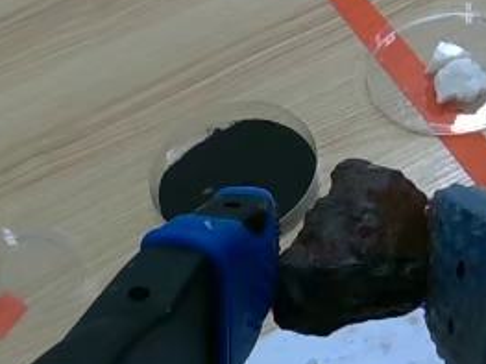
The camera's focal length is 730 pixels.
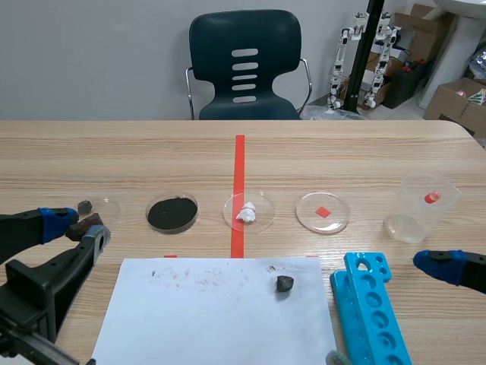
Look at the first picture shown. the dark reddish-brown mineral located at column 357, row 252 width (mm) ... 26
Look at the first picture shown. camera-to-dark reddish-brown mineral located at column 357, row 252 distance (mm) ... 136
